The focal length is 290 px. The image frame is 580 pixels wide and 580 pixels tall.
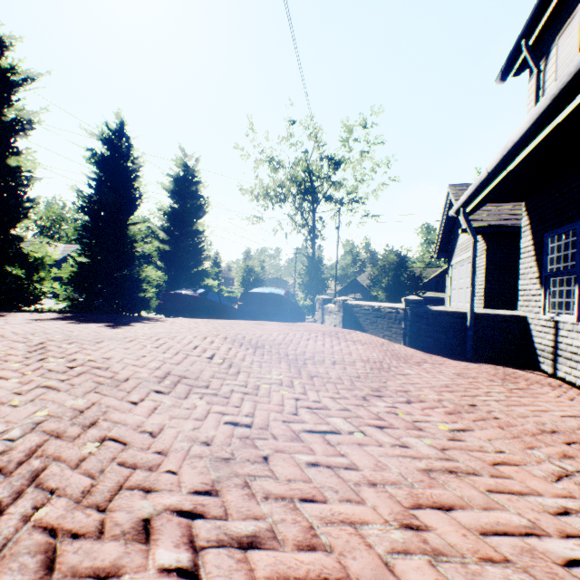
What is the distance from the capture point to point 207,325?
25.0 ft

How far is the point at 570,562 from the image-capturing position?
140 centimetres

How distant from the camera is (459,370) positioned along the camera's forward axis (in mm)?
5023

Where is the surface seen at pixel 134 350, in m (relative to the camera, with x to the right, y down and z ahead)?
(-2.39, 0.93, 4.46)

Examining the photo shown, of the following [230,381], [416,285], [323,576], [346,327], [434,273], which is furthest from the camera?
[434,273]

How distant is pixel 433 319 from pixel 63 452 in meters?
6.72

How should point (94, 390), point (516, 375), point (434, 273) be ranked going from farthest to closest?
1. point (434, 273)
2. point (516, 375)
3. point (94, 390)

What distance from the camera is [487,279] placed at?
28.5 feet

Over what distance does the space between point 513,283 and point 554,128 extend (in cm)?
645

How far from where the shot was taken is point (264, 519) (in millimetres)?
1524

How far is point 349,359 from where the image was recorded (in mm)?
5047

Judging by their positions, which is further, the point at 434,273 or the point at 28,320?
the point at 434,273

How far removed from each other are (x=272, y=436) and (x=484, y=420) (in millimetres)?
2234

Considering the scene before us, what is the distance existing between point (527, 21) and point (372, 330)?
7.11m

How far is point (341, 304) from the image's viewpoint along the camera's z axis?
859 centimetres

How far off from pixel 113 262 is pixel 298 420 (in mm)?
16087

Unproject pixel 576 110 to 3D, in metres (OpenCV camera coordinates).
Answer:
(2.98, -1.87, 3.02)

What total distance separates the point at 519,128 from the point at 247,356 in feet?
15.5

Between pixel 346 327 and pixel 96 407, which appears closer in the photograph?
pixel 96 407

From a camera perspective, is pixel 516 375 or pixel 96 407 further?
pixel 516 375

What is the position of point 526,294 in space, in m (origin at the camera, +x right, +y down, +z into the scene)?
(5.01, 0.09, 6.13)

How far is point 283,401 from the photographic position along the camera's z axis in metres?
3.09

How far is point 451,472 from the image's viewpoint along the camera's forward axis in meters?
2.05
